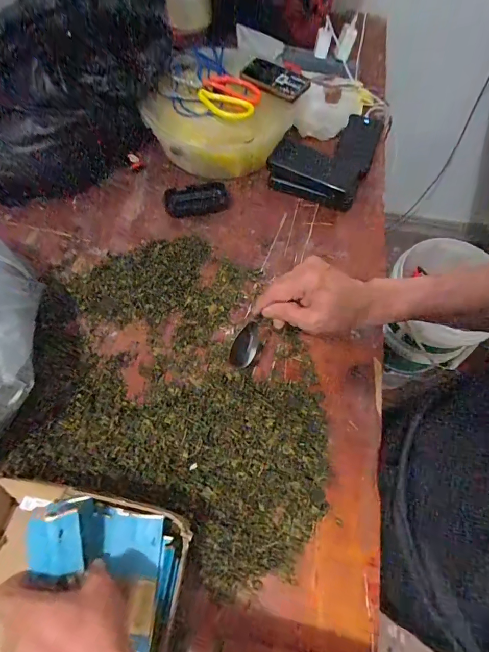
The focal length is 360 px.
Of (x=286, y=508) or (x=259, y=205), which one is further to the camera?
(x=259, y=205)

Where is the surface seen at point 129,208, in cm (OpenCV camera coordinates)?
(-19.7, -20.3, 62.7)

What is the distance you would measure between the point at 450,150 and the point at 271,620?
142.0 cm

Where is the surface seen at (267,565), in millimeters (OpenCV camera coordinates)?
(26, 274, 417)

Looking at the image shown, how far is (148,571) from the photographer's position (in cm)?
38.4

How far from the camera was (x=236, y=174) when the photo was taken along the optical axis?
67.4 cm

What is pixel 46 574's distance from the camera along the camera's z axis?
0.354 metres

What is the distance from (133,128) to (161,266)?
10.13 inches

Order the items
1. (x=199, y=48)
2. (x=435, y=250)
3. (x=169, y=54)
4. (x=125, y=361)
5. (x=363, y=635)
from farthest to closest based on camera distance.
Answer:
(x=435, y=250) > (x=199, y=48) > (x=169, y=54) > (x=125, y=361) > (x=363, y=635)

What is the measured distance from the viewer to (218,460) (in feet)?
1.419

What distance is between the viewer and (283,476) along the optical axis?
444 mm

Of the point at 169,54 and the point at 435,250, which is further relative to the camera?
the point at 435,250

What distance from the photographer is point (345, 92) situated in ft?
2.570

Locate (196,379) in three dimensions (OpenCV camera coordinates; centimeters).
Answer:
(-6.7, 7.5, 51.0)

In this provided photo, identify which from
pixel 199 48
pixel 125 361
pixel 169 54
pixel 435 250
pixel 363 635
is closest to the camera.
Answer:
pixel 363 635

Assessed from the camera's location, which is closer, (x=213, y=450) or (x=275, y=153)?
(x=213, y=450)

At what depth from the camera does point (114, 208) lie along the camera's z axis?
2.065 ft

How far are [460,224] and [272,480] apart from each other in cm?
152.0

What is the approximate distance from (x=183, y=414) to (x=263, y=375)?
0.413 feet

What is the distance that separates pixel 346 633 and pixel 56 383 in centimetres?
44.9

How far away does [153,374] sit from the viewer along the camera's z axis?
512 mm

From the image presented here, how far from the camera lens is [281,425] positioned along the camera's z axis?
17.53 inches

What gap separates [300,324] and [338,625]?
1.105 ft
